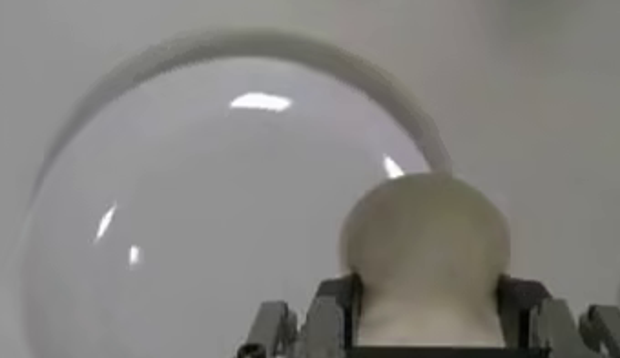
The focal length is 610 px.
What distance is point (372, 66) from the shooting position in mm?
482

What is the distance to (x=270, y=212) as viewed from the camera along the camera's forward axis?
0.478 metres

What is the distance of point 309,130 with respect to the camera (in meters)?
0.471

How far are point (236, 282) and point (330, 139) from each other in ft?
0.429

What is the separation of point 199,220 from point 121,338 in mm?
102

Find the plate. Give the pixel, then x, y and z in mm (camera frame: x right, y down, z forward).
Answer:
(194, 249), at (-85, 52, 474)

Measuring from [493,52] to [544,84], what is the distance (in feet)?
0.180

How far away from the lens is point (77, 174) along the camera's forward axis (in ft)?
1.471

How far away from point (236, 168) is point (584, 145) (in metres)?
0.300

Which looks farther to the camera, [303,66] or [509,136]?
[509,136]

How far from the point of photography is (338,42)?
0.479 meters

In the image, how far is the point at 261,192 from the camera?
476mm

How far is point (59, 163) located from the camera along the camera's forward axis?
0.441m

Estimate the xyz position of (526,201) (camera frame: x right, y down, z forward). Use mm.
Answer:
(187, 20, 504)

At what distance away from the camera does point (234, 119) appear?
0.465 metres

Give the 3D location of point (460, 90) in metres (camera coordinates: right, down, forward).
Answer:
(0.126, -0.074, 0.492)

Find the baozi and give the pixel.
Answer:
(423,240)
